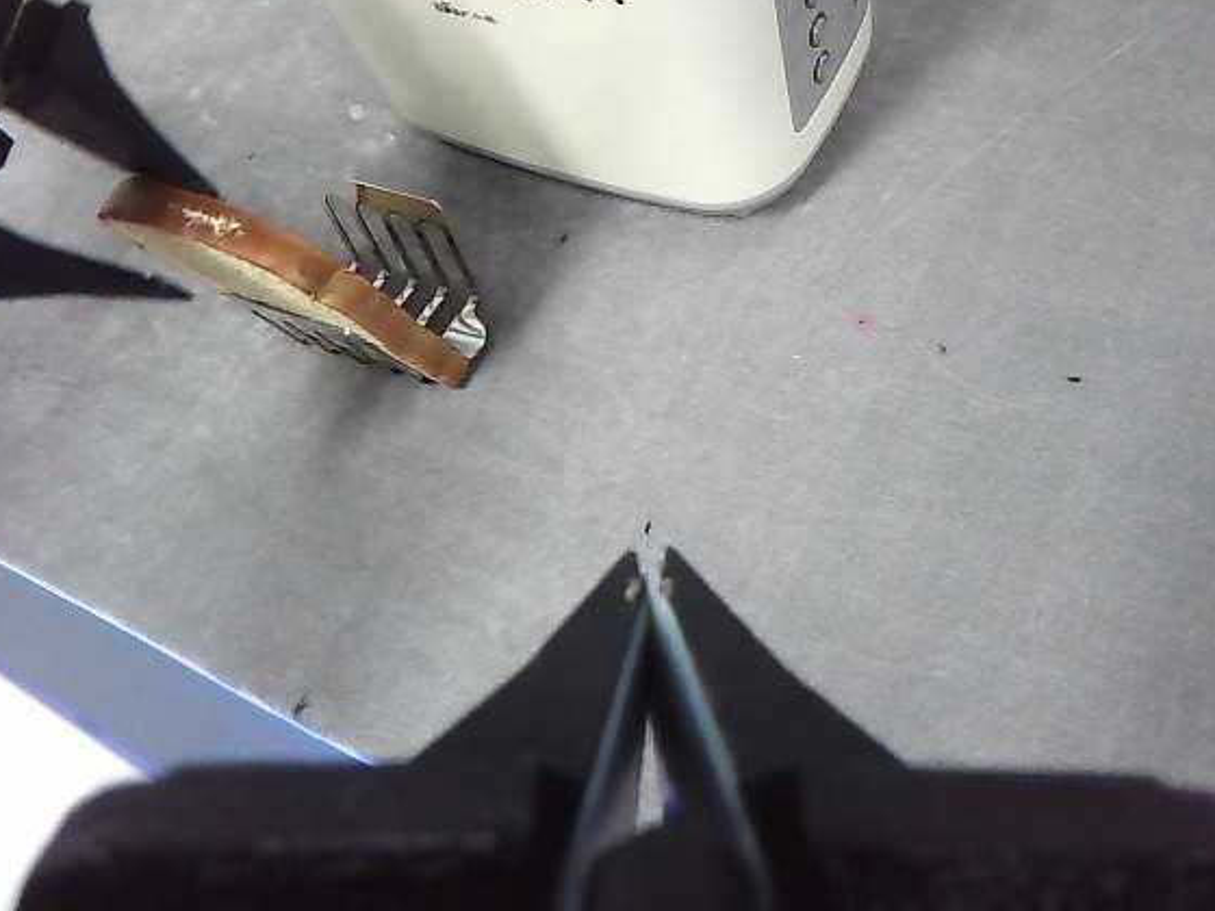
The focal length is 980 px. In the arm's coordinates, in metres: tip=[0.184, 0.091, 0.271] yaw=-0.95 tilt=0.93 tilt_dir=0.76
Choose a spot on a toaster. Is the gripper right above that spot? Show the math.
Toaster: at (645, 33)
Going straight down, the gripper lands at: (785, 855)
Offset right in the picture: about -0.026 m
Offset up in the picture: about 0.269 m
Picture right, in the arm's axes = (cos(yaw), sin(yaw)) = (cos(-0.95), sin(-0.95)) = (0.582, -0.813)
Picture up, in the arm's axes = (-sin(yaw), cos(yaw)) = (0.813, 0.582)
Move = offset right * picture right + offset up * picture up = -0.026 * (0.582, -0.813) + 0.269 * (0.813, 0.582) = (0.204, 0.178) m
Goal = tip + move = (0.184, 0.091) + (0.204, 0.178) = (0.388, 0.269) m
Length of the move = sqrt(0.204^2 + 0.178^2) = 0.271 m
Lined up (within 0.02 m)? 0.271 >= 0.02, so no
